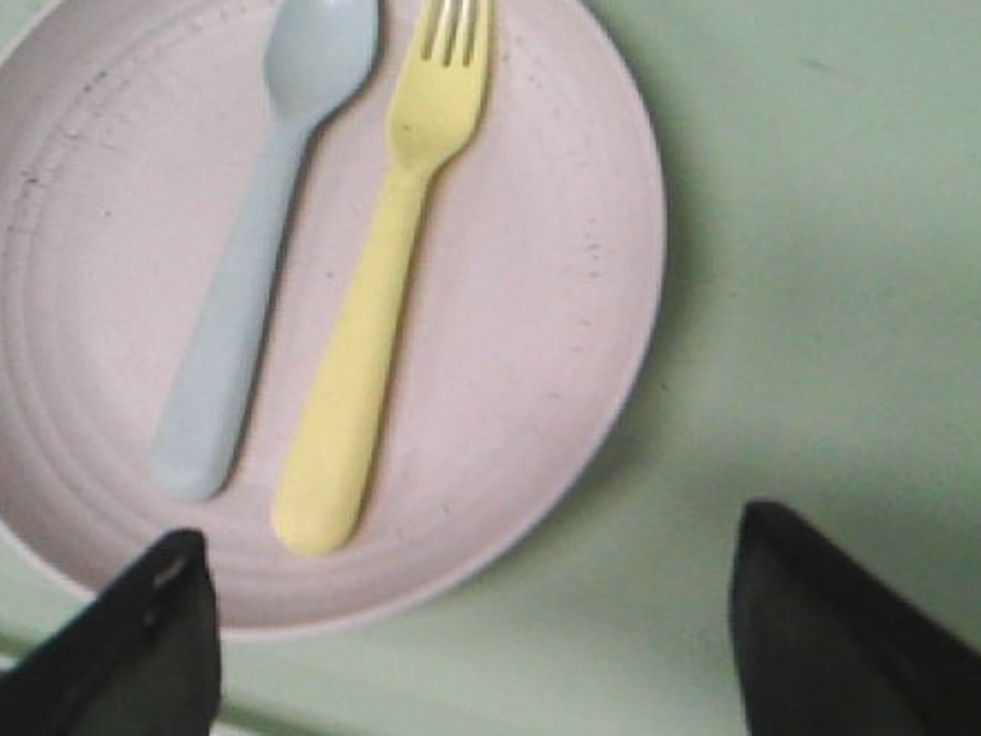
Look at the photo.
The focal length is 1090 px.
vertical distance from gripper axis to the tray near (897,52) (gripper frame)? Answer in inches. 1.1 up
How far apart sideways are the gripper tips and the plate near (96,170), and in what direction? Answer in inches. 4.5 left
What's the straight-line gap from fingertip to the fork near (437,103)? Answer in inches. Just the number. 8.4
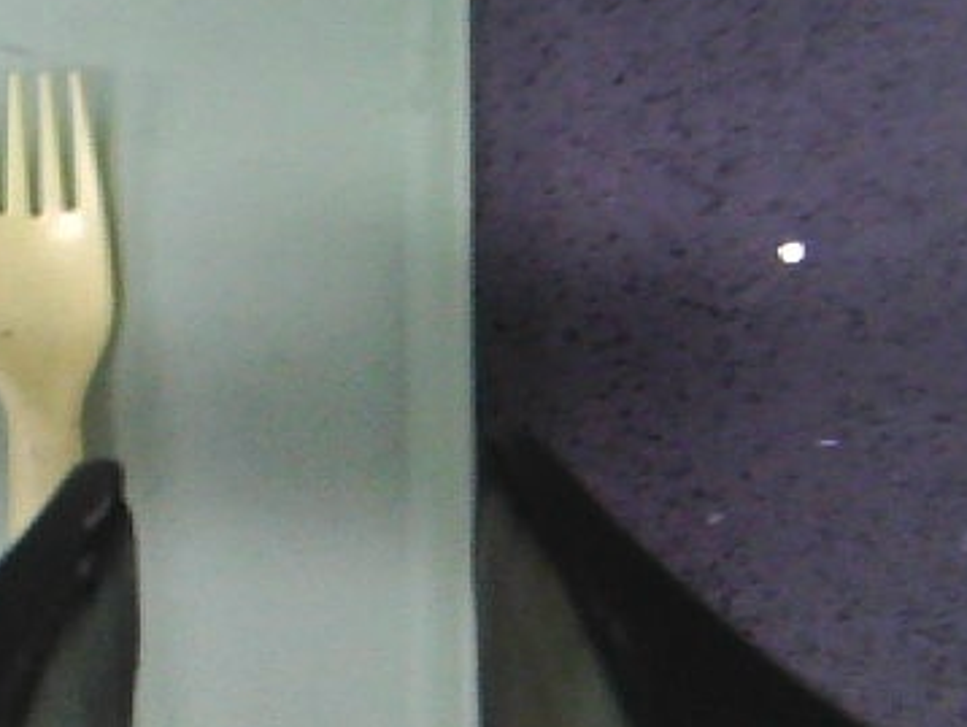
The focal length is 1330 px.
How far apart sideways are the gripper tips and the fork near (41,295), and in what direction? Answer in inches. 1.9 left
